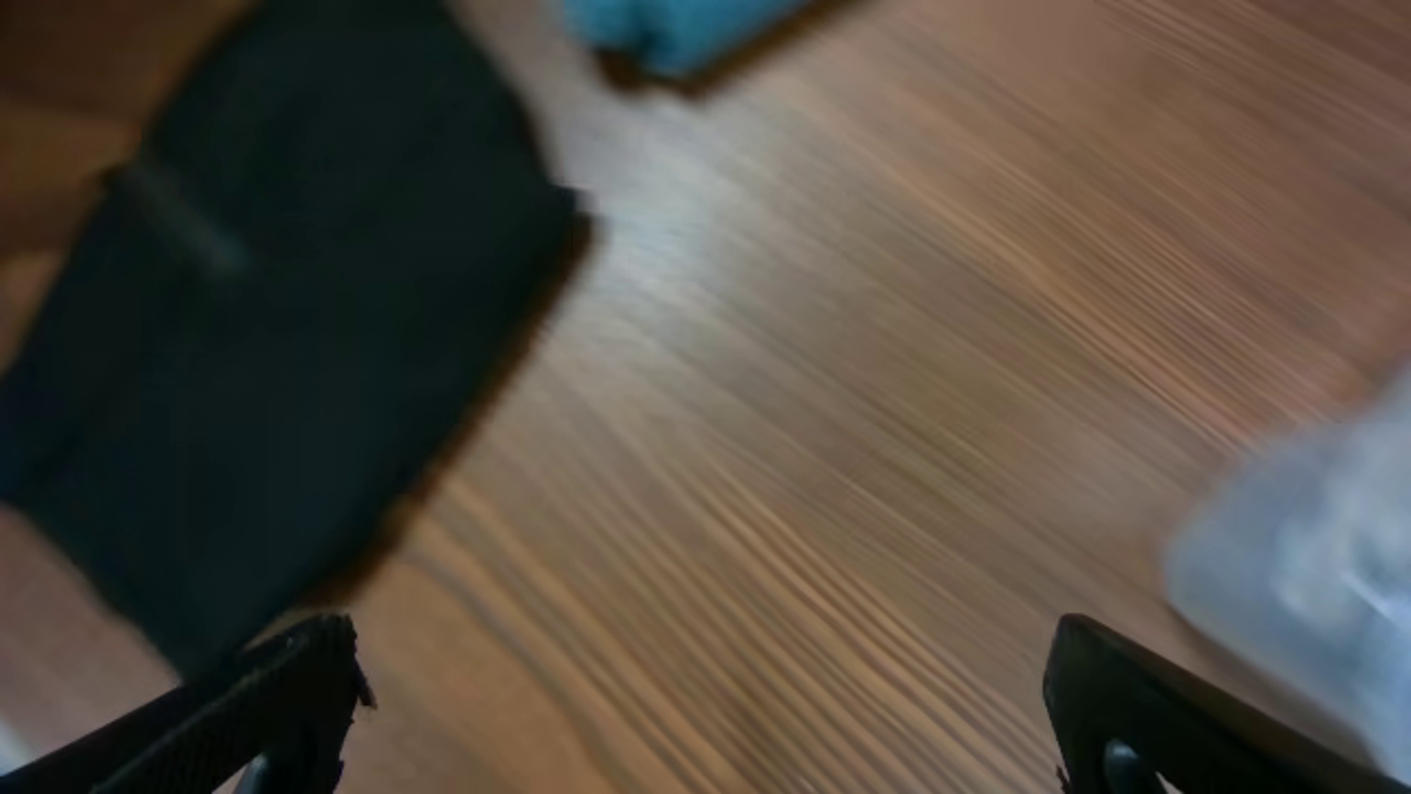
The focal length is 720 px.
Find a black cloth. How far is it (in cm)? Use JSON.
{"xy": [243, 362], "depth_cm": 25.9}
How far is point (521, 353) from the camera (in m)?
0.289
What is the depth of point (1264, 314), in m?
0.252
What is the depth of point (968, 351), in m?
0.265
